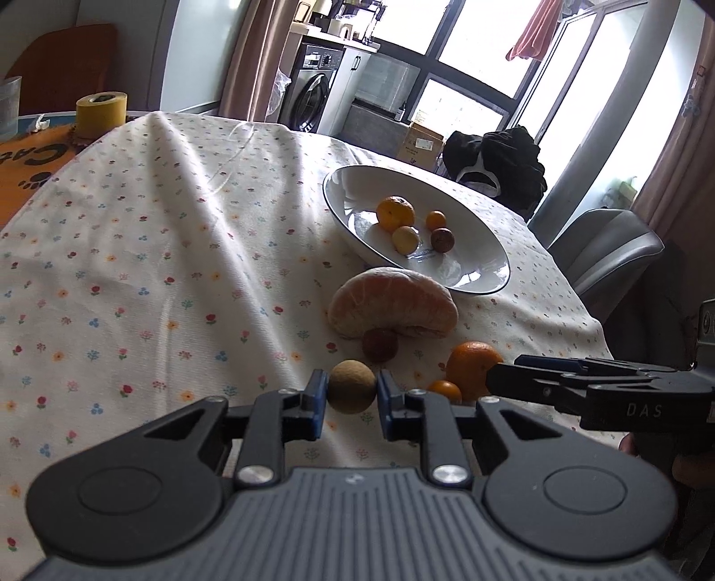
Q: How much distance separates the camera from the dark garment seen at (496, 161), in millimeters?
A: 1132 mm or so.
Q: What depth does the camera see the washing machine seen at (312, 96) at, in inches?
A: Depth: 65.7 in.
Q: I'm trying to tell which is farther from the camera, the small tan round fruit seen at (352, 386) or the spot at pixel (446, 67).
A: The spot at pixel (446, 67) lies farther out.
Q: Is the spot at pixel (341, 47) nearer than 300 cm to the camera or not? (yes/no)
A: Yes
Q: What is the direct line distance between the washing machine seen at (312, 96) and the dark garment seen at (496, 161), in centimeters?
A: 115.4 cm or so.
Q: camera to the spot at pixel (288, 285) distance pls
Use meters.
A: Somewhere near 0.248 m.
